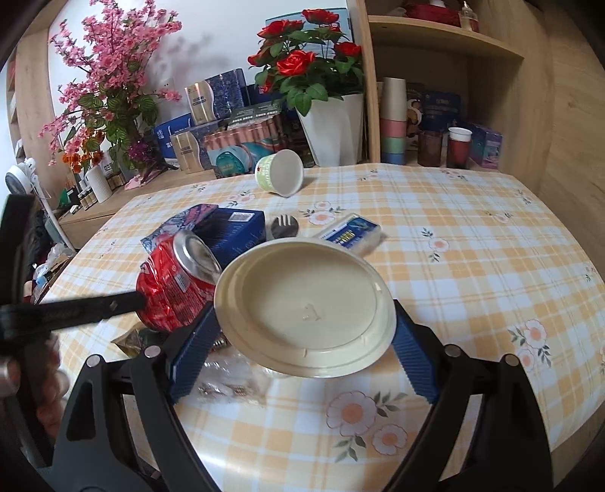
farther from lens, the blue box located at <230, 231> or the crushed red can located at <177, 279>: the blue box
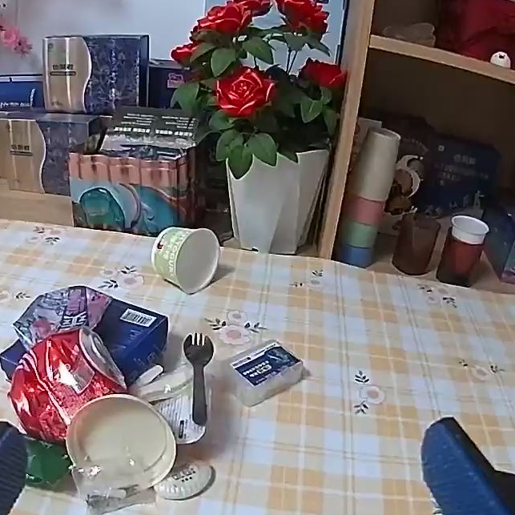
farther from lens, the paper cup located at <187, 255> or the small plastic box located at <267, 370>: the paper cup
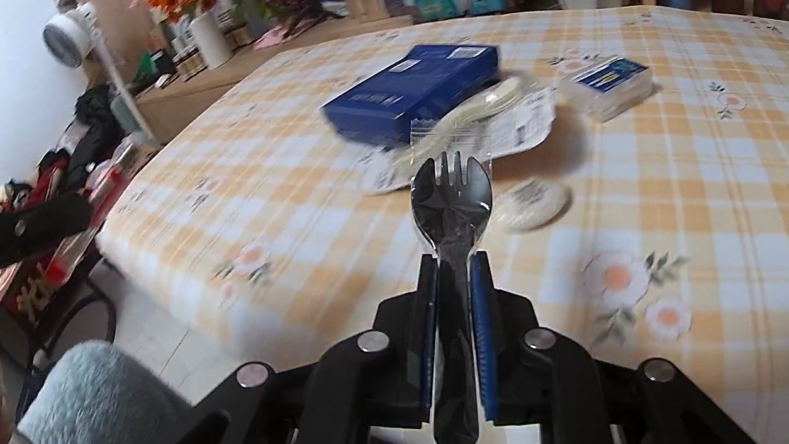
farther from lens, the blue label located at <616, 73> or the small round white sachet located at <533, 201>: the blue label
